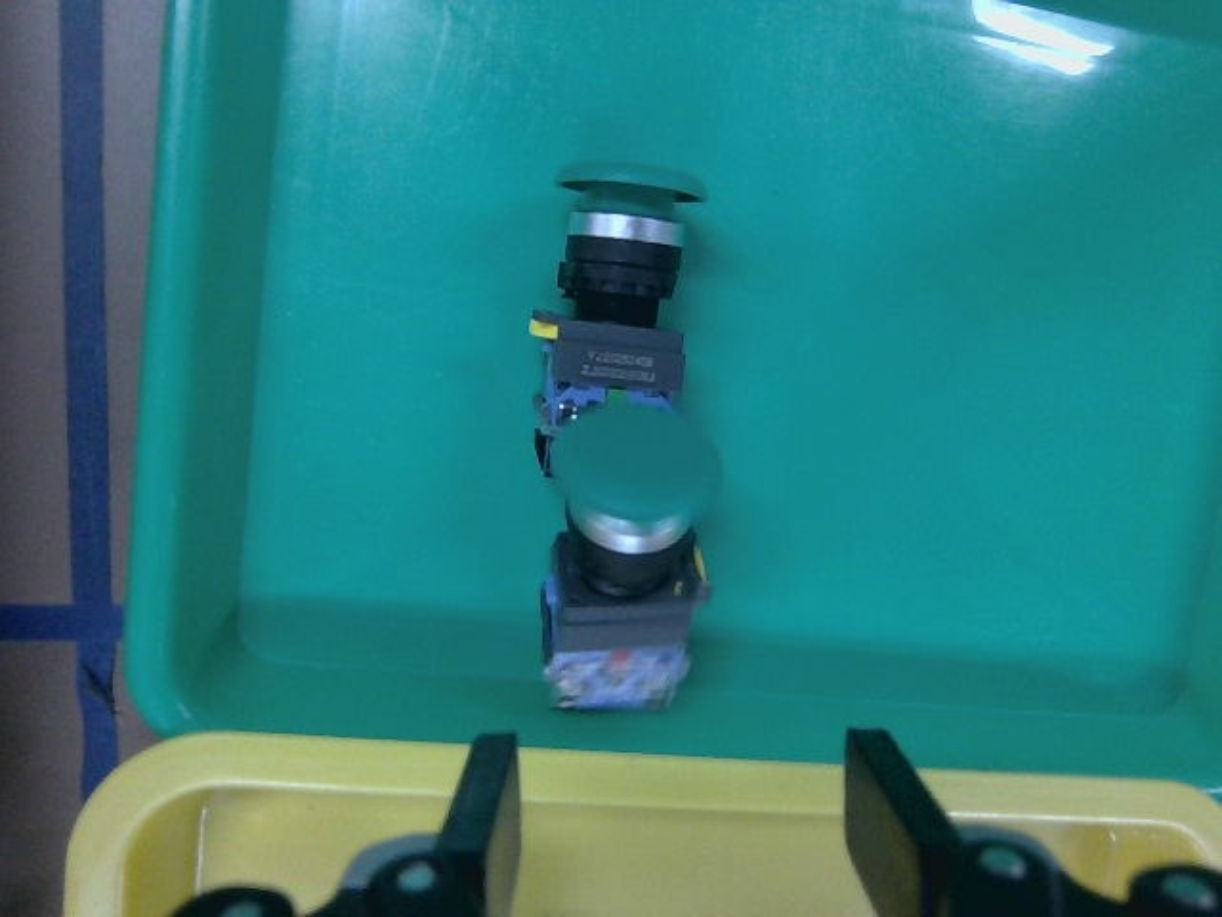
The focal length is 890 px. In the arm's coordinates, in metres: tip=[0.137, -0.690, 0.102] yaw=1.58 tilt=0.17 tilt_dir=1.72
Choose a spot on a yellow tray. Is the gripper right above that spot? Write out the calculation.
Yellow tray: pixel (625, 831)
Where the gripper would land: (619, 665)
Offset right in the picture ≈ 0.006 m
Offset up in the picture ≈ -0.063 m
Picture right, in the arm's axes = (cos(yaw), sin(yaw)) = (cos(1.58), sin(1.58)) = (-0.009, 1.000)
Picture up, in the arm's axes = (-sin(yaw), cos(yaw)) = (-1.000, -0.009)
Move = offset right × picture right + offset up × picture up = 0.006 × (-0.009, 1.000) + (-0.063) × (-1.000, -0.009) = (0.063, 0.007) m
Goal = tip + move = (0.137, -0.690) + (0.063, 0.007) = (0.200, -0.683) m
Distance to move = √(0.063² + 0.007²) = 0.063 m
Lined up (within 0.02 m)? 0.063 ≥ 0.02, so no
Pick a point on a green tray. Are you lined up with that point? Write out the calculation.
Green tray: pixel (948, 304)
Where the gripper would land: (619, 665)
Offset right in the picture ≈ 0.105 m
Offset up in the picture ≈ 0.092 m
Picture right, in the arm's axes = (cos(yaw), sin(yaw)) = (cos(1.58), sin(1.58)) = (-0.009, 1.000)
Picture up, in the arm's axes = (-sin(yaw), cos(yaw)) = (-1.000, -0.009)
Move = offset right × picture right + offset up × picture up = 0.105 × (-0.009, 1.000) + 0.092 × (-1.000, -0.009) = (-0.093, 0.104) m
Goal = tip + move = (0.137, -0.690) + (-0.093, 0.104) = (0.044, -0.586) m
Distance to move = √((-0.093)² + 0.104²) = 0.140 m
Lined up (within 0.02 m)? 0.140 ≥ 0.02, so no
